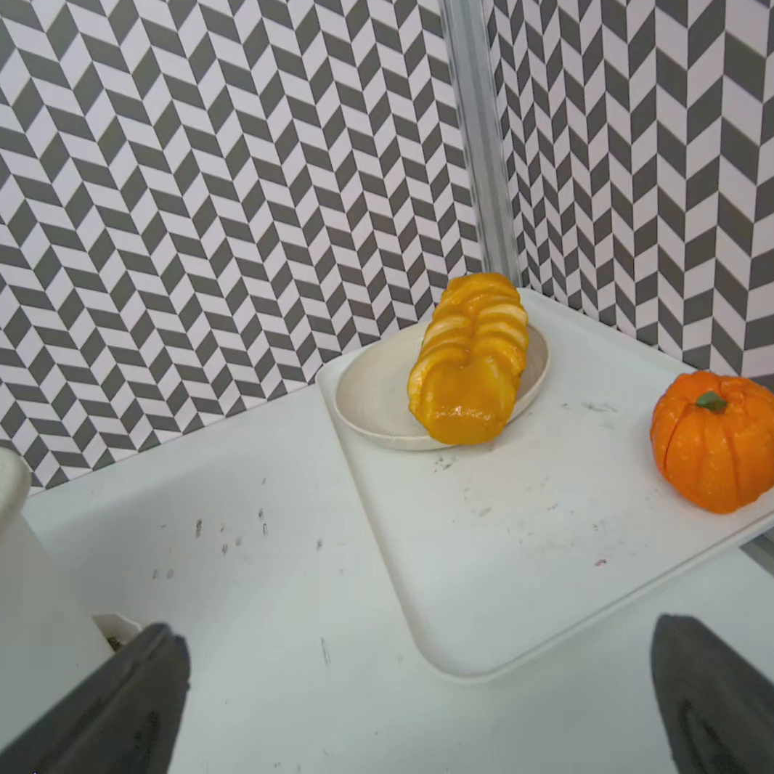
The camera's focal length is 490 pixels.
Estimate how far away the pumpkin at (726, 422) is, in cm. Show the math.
Real size ~ 7.5 cm
Endpoints: (689, 499), (748, 380)
Size in the image = sqrt((748 - 689)**2 + (499 - 380)**2) = 133 px
Distance from the camera = focal length * real size / size in the image = 490 * 7.5 / 133 = 27.6 cm
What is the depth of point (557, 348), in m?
0.482
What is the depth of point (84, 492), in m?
0.482
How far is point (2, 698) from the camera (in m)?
0.191
